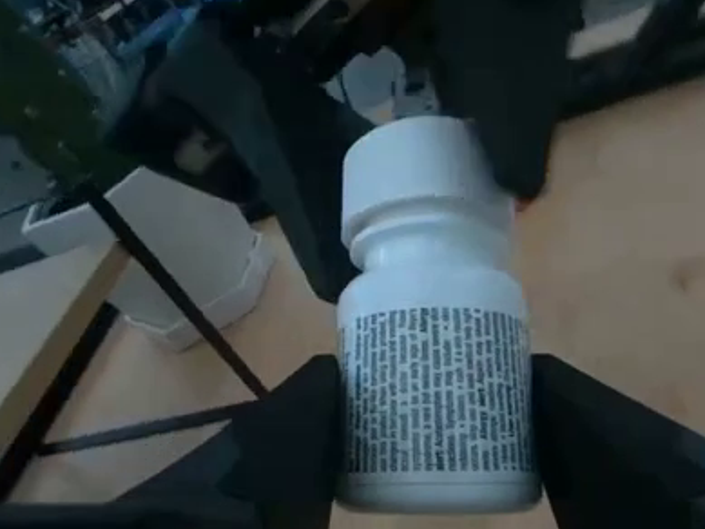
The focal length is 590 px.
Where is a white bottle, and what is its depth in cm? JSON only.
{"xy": [435, 350], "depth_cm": 9.1}
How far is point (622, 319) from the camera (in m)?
0.314
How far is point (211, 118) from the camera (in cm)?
14.7
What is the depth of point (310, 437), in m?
0.078
